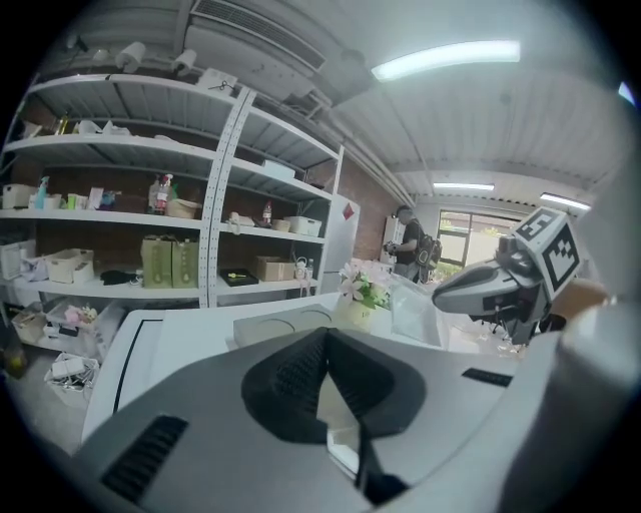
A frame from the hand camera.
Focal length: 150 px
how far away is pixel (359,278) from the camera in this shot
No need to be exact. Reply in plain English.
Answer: Looks like 0.4 m.
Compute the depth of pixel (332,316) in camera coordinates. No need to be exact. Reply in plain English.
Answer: 0.4 m.
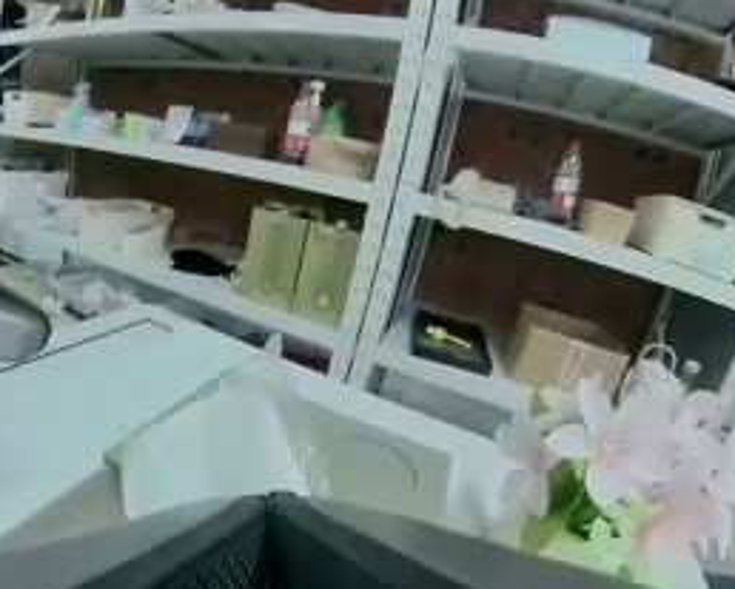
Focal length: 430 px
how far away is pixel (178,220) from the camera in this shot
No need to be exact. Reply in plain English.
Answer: Looks like 2.0 m.
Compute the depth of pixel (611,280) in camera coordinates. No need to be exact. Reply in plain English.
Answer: 1.6 m.
